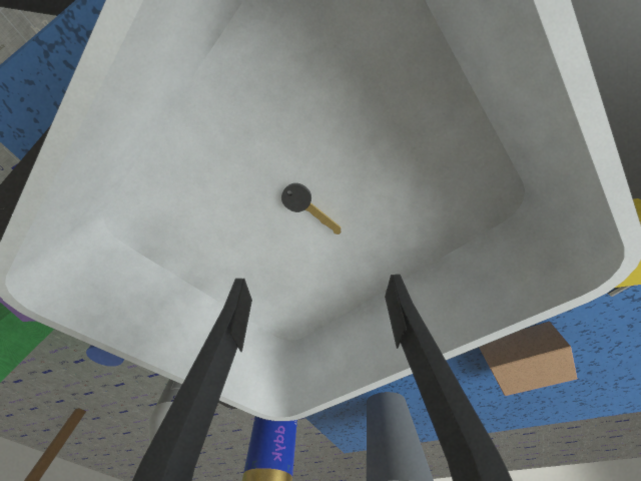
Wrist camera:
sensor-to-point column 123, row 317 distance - 7 inches
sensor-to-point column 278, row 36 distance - 5 inches
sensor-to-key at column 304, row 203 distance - 7 inches
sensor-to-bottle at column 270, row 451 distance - 11 inches
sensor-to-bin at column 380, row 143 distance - 7 inches
